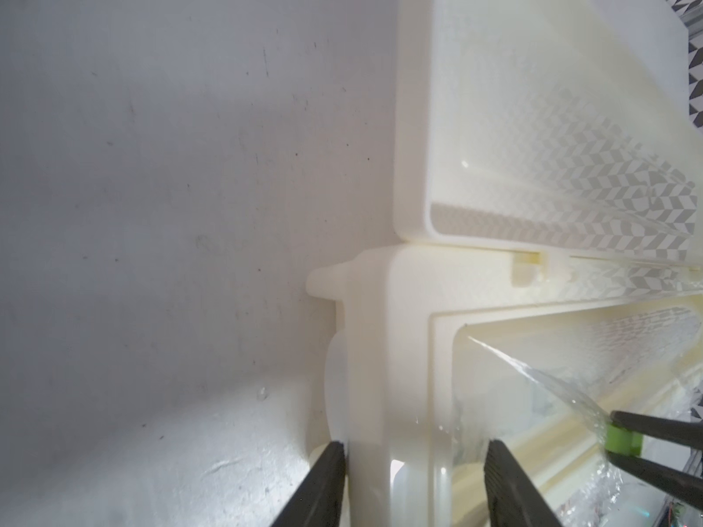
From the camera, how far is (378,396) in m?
0.072

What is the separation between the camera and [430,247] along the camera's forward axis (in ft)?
0.252

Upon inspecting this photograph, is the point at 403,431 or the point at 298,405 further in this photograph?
the point at 298,405

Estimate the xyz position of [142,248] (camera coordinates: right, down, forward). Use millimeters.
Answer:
(-73, -5, 113)

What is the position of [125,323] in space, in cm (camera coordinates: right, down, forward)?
(-7.7, 2.0, 11.1)

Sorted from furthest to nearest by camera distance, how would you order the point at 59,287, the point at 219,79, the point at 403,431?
the point at 219,79 > the point at 59,287 > the point at 403,431

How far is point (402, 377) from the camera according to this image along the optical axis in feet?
0.239

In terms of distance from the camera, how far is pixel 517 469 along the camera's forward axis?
0.231 feet

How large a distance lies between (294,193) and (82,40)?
0.078m

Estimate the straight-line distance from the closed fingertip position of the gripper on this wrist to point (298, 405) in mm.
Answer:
55

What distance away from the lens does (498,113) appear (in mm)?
92

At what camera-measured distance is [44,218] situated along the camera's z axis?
0.338ft

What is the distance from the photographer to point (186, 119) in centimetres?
12.0

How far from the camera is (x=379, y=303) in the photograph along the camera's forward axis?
7.3 cm

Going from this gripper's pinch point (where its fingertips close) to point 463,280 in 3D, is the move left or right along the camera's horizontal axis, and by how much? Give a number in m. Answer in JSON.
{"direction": "right", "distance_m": 0.020}

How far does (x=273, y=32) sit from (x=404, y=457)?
0.529 ft

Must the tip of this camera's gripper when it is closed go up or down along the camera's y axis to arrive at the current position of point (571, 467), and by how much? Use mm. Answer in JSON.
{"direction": "down", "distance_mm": 38}

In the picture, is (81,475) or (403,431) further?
(81,475)

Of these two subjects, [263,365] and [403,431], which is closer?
[403,431]

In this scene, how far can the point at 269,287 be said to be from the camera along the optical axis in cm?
13.2

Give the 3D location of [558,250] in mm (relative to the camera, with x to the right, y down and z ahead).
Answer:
(66, -4, 88)

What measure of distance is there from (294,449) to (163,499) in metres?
0.048

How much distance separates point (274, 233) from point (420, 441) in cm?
9.6

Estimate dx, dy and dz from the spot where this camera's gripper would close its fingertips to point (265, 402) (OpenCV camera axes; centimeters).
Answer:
(-4.7, 0.3, 3.6)

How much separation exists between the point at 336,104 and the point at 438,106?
3.57 inches

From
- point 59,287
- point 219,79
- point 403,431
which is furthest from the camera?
point 219,79

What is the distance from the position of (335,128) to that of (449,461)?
0.454ft
